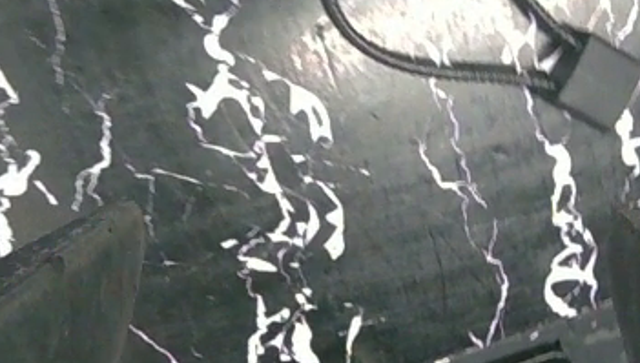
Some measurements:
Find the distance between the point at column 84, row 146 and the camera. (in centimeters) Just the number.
31.0
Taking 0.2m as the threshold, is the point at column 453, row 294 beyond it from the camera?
yes
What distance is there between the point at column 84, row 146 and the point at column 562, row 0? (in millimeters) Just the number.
200
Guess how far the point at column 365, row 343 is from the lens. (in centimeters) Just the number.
36.3
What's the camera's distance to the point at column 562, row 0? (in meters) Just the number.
0.316
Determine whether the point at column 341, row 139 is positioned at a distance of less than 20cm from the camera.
no
